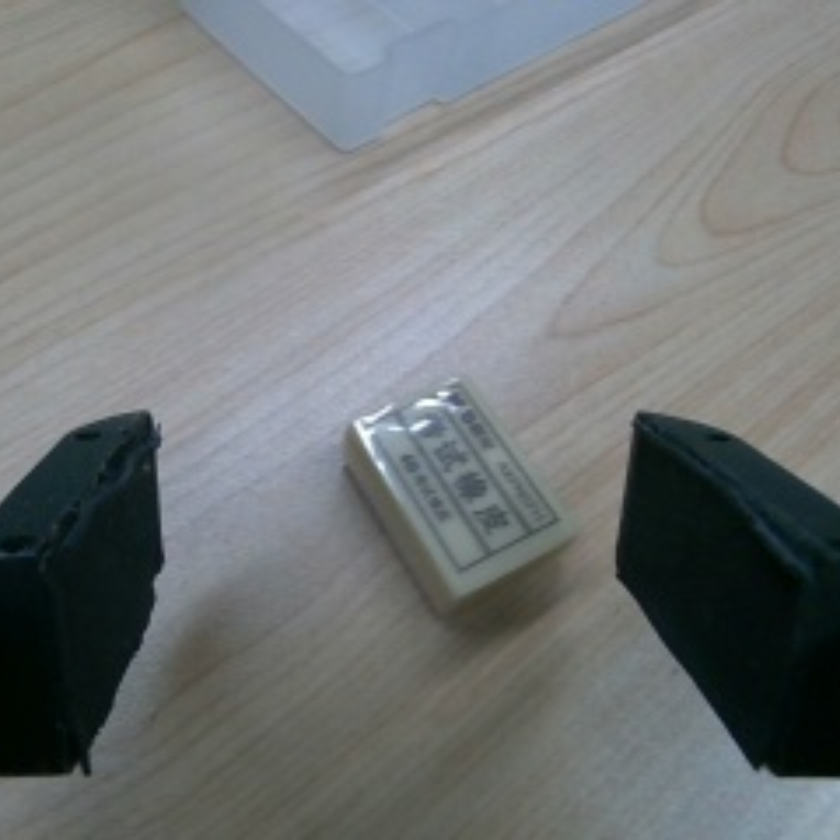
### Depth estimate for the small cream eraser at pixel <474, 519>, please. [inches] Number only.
4.6

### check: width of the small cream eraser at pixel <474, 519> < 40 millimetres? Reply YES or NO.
YES

